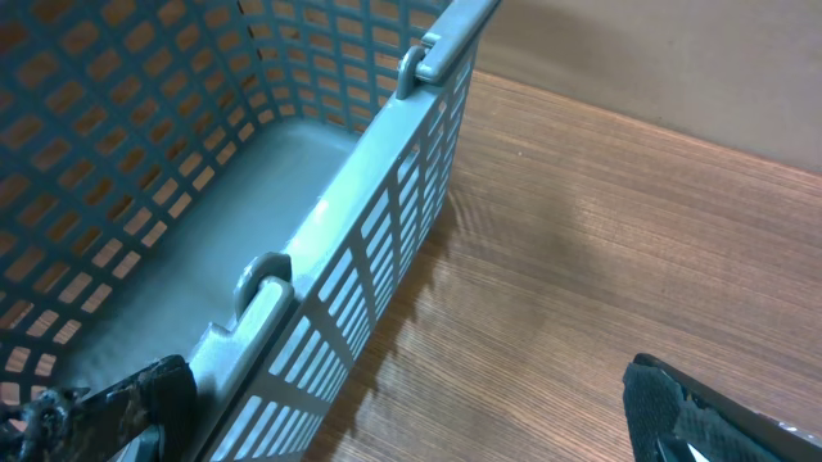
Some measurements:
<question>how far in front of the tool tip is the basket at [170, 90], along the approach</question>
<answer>Measured along the approach axis, the fingertips are short of the basket at [170, 90] by 30.5 cm.</answer>
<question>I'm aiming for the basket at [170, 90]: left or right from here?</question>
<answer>In this image, the basket at [170, 90] sits on the gripper's left.</answer>
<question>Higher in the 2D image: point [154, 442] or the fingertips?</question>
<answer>In the 2D image, the fingertips appear higher than point [154, 442].</answer>
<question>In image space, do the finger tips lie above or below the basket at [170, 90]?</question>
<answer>The finger tips appear below the basket at [170, 90] in the frame.</answer>
